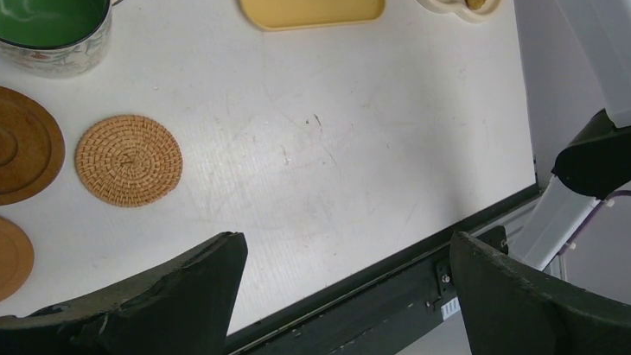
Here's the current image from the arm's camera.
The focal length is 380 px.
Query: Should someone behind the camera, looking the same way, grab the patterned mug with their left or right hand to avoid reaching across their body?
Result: Left.
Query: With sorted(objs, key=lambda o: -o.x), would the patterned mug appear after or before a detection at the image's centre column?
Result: After.
